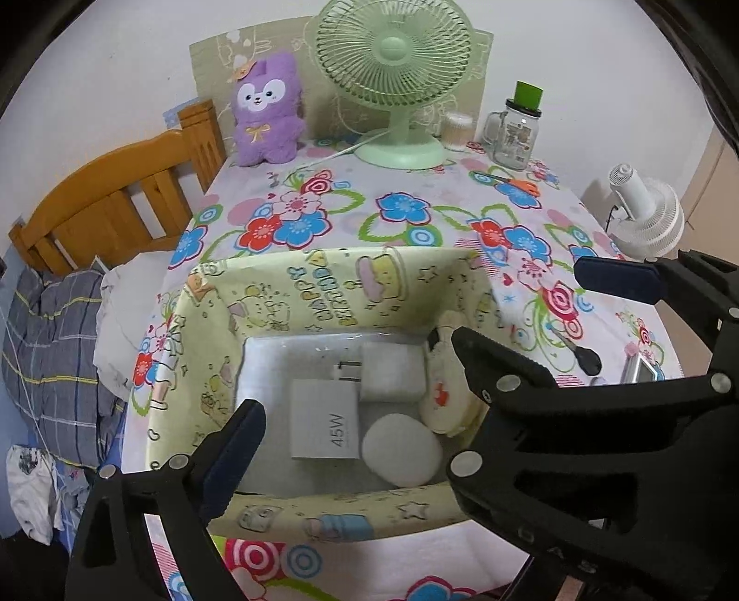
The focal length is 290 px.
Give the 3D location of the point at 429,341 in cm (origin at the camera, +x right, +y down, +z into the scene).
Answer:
(4.4, 3.0, 20.4)

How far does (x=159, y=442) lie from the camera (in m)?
0.104

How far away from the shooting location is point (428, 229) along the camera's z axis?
34.3 cm

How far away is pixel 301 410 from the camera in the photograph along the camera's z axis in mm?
176

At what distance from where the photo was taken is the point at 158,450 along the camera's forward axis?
0.101 metres

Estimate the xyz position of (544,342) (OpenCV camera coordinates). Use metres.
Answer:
(0.177, 0.039, 0.248)

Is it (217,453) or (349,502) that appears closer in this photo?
(217,453)

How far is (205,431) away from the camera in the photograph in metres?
0.145

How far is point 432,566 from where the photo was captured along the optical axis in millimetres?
133

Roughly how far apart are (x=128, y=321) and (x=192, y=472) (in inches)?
16.68

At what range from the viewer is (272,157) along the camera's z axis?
448mm

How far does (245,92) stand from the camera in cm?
37.2

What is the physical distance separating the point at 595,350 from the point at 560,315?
0.058m

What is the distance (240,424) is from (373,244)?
26.3cm

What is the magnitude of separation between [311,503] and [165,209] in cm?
72.7

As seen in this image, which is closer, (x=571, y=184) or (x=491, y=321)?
(x=491, y=321)

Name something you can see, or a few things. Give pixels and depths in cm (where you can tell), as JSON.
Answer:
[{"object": "white fan", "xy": [649, 217]}, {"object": "yellow cartoon-print box", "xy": [324, 282], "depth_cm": 18.8}, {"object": "green fan", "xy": [398, 82], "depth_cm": 29.7}, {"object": "purple plush", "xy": [268, 110], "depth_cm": 38.9}, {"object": "glass jar", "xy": [514, 133]}, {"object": "black key", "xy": [584, 359], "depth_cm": 23.1}]
